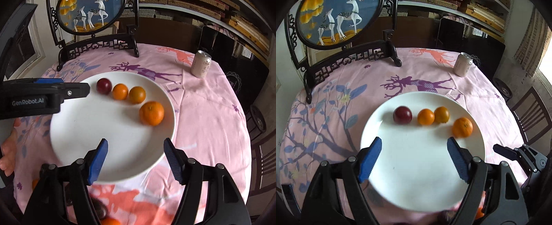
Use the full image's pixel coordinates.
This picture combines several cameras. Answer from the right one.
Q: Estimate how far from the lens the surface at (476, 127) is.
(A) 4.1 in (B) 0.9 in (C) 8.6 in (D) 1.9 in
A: C
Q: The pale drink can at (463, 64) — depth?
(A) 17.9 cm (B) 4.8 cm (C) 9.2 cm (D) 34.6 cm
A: D
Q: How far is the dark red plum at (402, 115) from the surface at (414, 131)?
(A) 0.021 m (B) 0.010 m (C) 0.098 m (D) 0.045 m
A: D
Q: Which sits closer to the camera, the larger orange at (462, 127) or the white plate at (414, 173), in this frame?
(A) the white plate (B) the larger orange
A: A
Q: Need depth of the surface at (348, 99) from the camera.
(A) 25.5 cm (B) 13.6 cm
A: A
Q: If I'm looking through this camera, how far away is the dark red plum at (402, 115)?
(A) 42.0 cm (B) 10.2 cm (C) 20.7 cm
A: C
